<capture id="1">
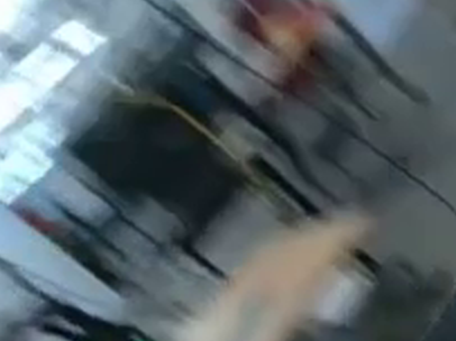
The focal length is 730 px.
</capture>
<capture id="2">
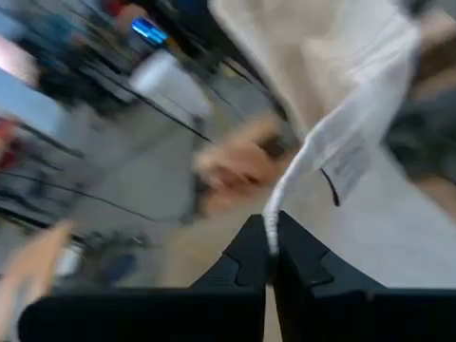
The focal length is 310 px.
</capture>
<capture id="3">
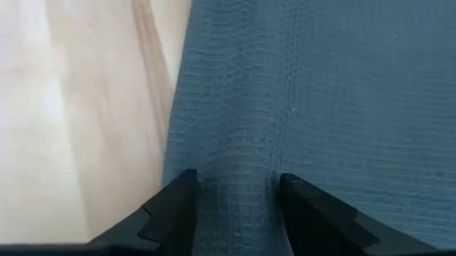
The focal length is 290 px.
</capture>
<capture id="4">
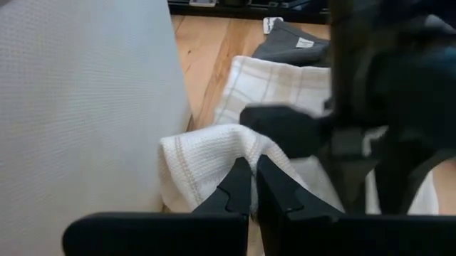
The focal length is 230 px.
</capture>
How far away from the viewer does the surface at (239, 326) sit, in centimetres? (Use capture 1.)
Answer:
The surface at (239, 326) sits about 219 cm away.
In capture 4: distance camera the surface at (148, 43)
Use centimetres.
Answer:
Roughly 18 cm.
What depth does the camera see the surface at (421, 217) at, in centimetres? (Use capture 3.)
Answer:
I'd estimate 12 cm.
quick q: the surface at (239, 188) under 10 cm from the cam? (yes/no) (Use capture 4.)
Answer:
Yes.
